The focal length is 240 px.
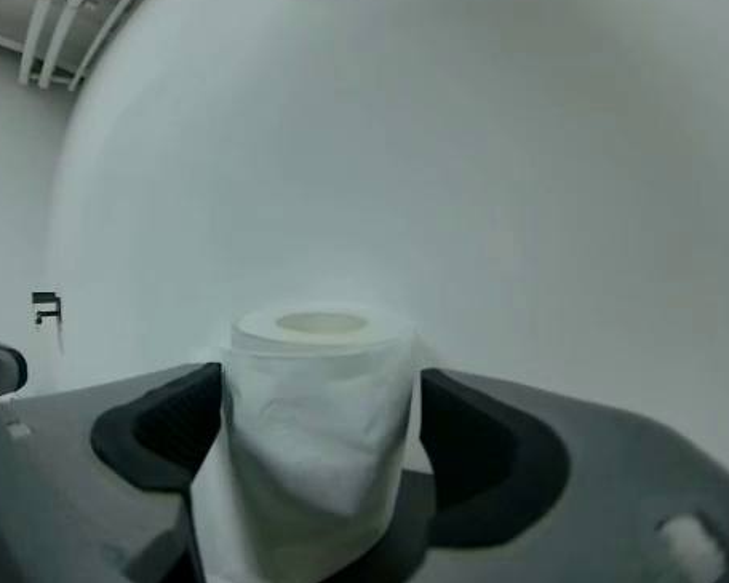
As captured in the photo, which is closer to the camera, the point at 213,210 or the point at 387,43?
the point at 387,43

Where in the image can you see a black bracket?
(47, 309)

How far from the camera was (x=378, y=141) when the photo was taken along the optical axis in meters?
0.129

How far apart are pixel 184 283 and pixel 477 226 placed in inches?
8.84

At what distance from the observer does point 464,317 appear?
0.126 m

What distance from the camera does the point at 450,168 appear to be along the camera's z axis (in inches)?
4.76

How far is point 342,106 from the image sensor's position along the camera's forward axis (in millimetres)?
132

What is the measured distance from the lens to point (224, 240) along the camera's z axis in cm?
16.4

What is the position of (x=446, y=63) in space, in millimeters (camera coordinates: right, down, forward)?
(60, -138, 113)

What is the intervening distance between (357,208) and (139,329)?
0.262 m

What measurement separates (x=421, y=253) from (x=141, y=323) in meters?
0.280

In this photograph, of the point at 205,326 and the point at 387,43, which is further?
the point at 205,326

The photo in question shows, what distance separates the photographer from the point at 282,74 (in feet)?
0.467

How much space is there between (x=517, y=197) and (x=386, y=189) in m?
0.071

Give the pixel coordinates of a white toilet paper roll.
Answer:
[318,440]

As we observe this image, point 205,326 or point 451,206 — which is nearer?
point 451,206

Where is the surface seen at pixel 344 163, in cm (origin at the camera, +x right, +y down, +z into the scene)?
(-1.0, -7.9, 13.6)

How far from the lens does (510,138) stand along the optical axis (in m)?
0.112

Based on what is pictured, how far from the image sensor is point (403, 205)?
0.424ft
